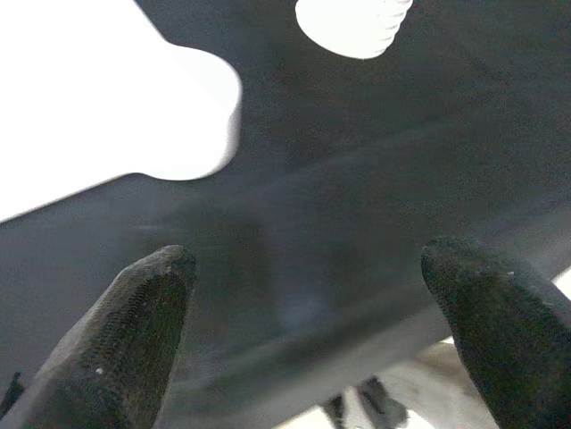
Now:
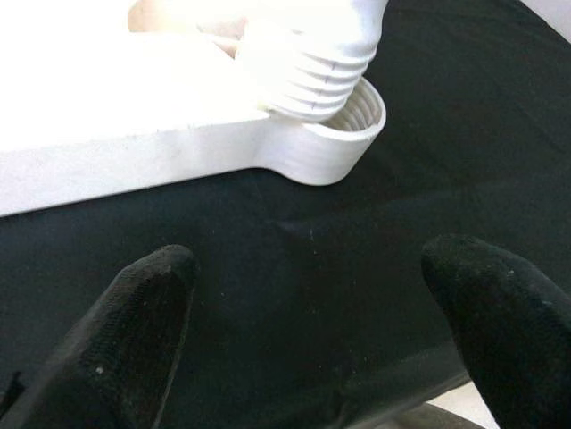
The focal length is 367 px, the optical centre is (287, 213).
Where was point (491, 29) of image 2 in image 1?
out of view
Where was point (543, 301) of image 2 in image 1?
on the gripper
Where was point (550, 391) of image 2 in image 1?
on the gripper
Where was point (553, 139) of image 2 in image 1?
out of view
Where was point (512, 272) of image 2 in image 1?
on the gripper
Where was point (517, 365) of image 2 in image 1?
on the gripper
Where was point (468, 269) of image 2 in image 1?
on the gripper
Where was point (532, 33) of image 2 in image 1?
out of view
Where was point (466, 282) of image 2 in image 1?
on the gripper
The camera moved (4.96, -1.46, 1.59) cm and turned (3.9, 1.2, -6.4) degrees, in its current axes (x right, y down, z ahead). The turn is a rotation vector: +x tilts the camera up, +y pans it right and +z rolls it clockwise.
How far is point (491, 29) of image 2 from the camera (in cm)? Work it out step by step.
In image 1: out of view, so can't triangulate
Depth ≈ 44.7 cm
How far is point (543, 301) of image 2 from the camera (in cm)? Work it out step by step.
In image 1: it moves with the camera, so can't triangulate
Depth ≈ 6.4 cm
